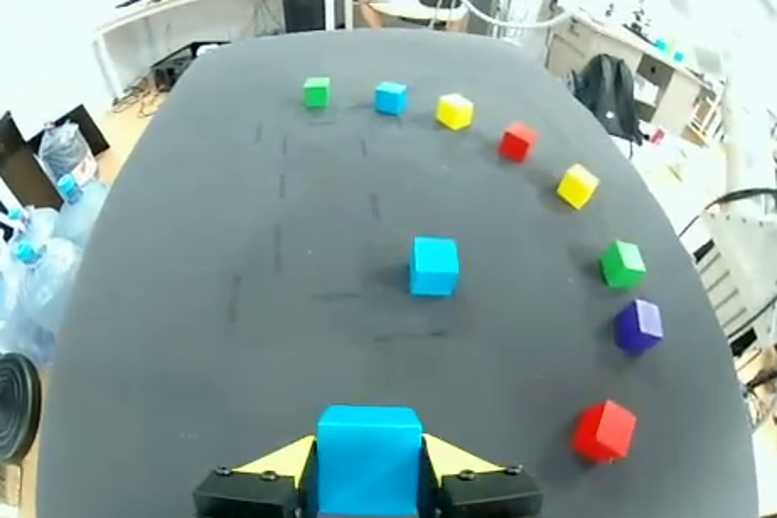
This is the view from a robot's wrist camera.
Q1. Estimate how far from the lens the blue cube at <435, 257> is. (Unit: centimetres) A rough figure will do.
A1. The depth is 24 centimetres.

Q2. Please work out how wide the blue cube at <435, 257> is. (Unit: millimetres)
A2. Somewhere near 33 millimetres.

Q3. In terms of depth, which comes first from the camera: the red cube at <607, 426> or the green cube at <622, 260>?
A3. The red cube, I think.

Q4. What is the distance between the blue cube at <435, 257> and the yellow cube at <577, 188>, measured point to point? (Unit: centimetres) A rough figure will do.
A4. It's about 20 centimetres.

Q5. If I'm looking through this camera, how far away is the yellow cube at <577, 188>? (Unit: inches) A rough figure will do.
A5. It's roughly 12 inches from the lens.

